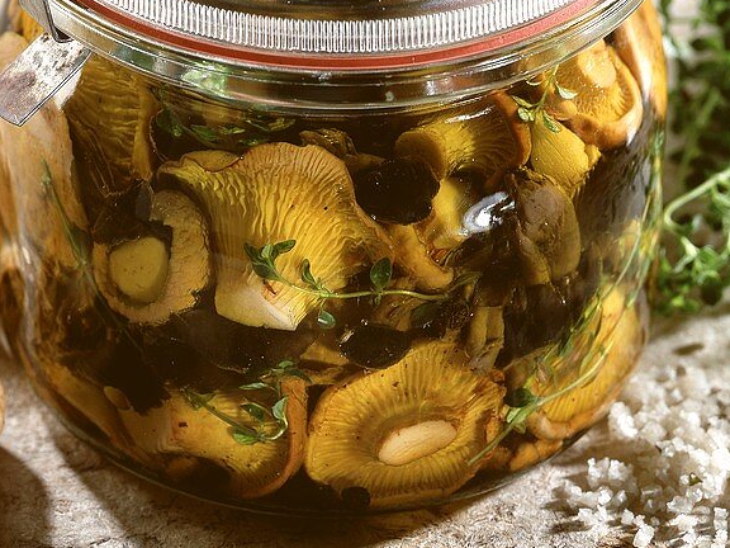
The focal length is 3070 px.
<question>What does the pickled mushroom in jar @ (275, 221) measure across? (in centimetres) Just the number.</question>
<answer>3.0</answer>
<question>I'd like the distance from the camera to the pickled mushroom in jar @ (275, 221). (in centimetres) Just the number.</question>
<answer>45.0</answer>
